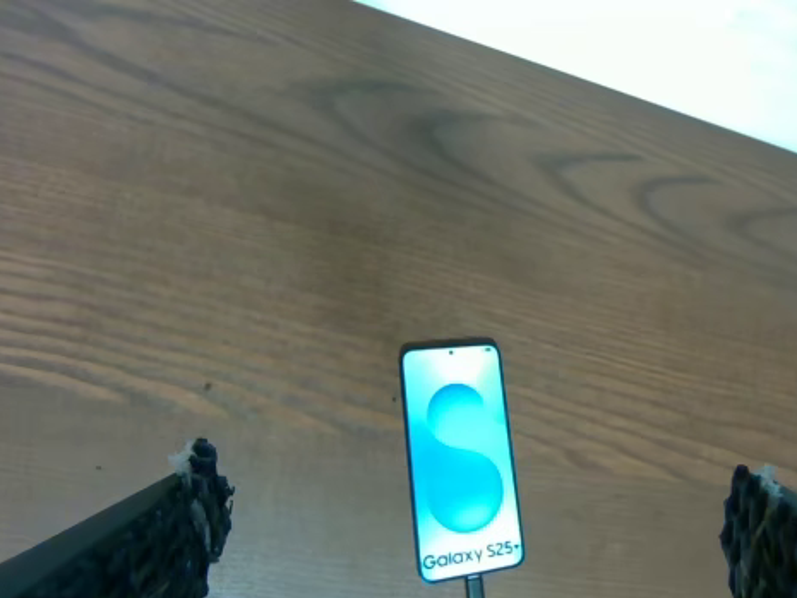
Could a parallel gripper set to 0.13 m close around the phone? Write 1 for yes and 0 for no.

1

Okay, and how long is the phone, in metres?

0.160 m

